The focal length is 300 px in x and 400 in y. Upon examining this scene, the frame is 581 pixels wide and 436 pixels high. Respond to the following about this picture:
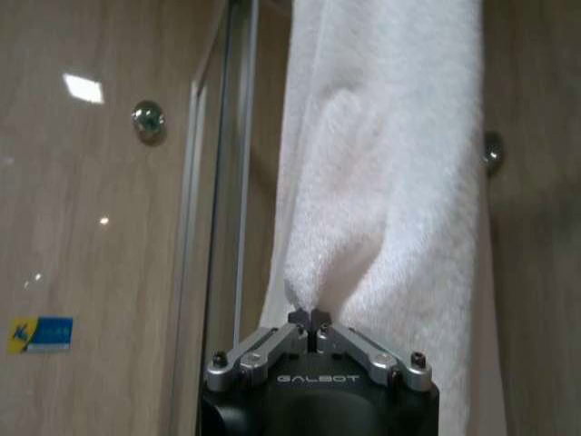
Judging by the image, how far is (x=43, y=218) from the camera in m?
0.727

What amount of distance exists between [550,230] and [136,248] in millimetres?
1105

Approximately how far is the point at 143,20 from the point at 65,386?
78.5cm

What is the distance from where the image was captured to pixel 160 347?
0.804 meters

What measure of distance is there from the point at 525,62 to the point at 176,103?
1.032 meters

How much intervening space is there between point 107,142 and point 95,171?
2.70 inches

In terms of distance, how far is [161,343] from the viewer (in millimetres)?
807

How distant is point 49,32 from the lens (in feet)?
2.561

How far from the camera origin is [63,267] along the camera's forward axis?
0.733m

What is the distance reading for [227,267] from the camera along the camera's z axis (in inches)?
19.98

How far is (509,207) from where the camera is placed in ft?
2.808

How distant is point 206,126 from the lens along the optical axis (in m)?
0.904

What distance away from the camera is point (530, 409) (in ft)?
2.528

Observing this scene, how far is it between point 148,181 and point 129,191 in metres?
0.054

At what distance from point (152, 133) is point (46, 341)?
46.9 centimetres

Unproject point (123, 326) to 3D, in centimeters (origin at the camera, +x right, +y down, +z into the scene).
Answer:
(-45.5, 20.8, 77.4)

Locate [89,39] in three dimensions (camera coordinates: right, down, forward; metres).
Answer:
(-0.576, -0.381, 0.819)

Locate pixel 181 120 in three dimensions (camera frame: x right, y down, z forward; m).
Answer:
(-0.349, -0.232, 0.902)
